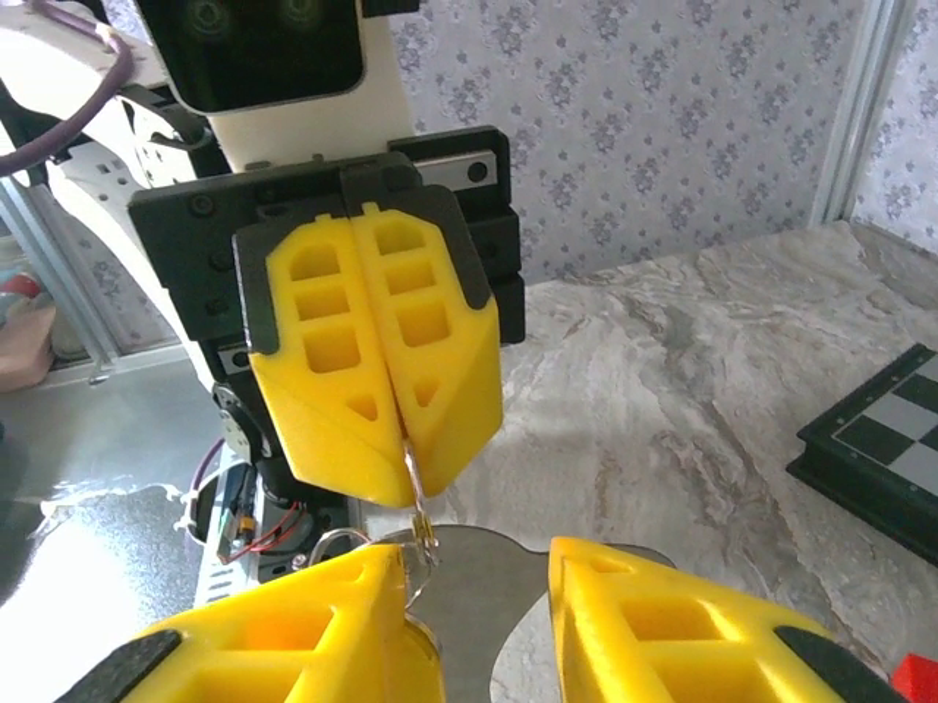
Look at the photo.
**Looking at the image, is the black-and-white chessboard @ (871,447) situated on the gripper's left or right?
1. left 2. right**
2

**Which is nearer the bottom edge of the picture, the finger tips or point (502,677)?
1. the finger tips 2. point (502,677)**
2

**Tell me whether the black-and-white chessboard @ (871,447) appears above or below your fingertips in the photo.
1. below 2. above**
2

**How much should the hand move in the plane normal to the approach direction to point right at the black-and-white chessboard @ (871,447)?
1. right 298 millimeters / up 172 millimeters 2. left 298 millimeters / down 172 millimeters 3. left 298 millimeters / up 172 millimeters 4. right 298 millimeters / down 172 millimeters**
4

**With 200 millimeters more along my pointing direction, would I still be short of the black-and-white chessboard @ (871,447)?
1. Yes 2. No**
1

